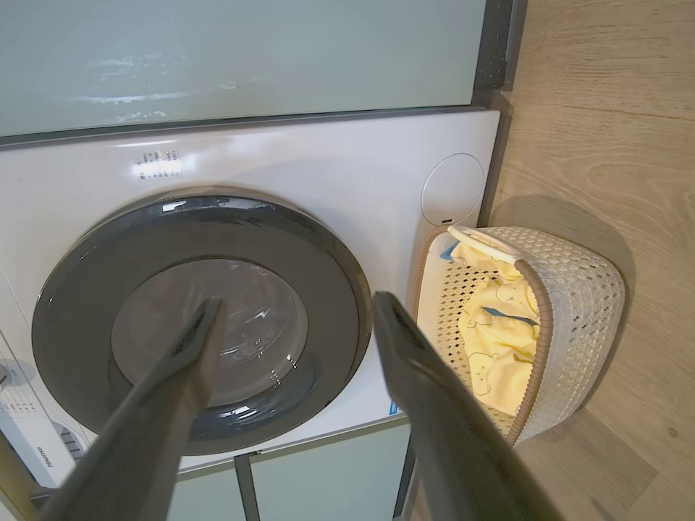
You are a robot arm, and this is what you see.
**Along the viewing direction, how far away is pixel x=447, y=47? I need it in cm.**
Depth: 47 cm.

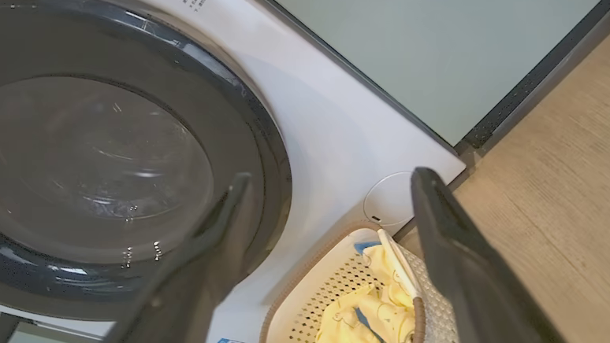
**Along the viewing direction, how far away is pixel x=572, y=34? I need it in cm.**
Depth: 51 cm.

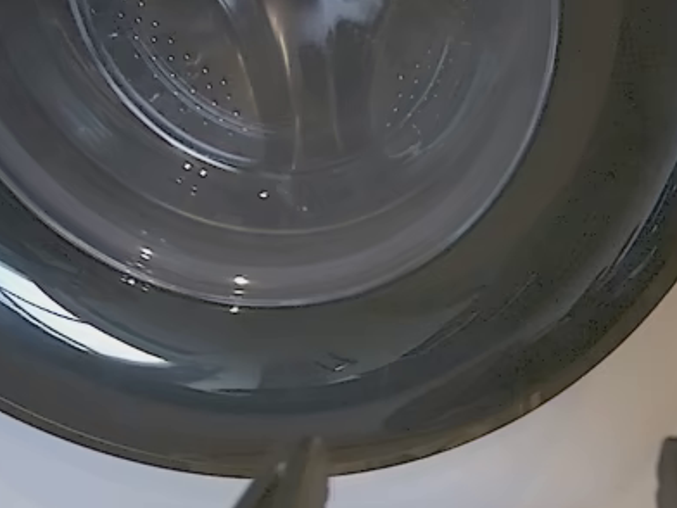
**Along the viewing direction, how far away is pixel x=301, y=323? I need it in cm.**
Depth: 48 cm.

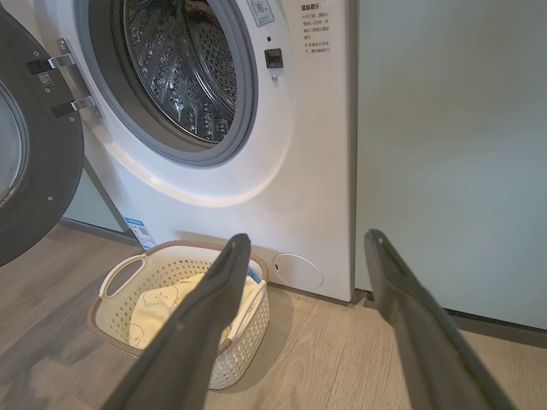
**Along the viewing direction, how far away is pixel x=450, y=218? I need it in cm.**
Depth: 36 cm.

